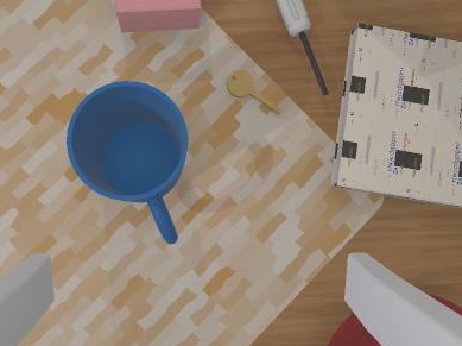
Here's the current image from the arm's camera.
[INFO] the mug located at (130, 146) offset from the gripper tips along pointing direction: 22.9 centimetres.
[INFO] distance camera to the screwdriver located at (297, 23): 34.3 centimetres.
[INFO] the key located at (246, 88) z distance from camera: 35.3 centimetres.
[INFO] L/R offset from the fingertips to the book located at (456, 125): 23.5 centimetres to the right.
[INFO] the point at (254, 325) distance from fingertips: 24.8 centimetres.
[INFO] the key located at (246, 88) L-R distance from jaws: 4.4 centimetres to the right.
[INFO] the mug located at (130, 146) sideways distance from gripper: 6.1 centimetres to the left.
[INFO] TCP approach offset of the book located at (456, 125): 24.3 centimetres.
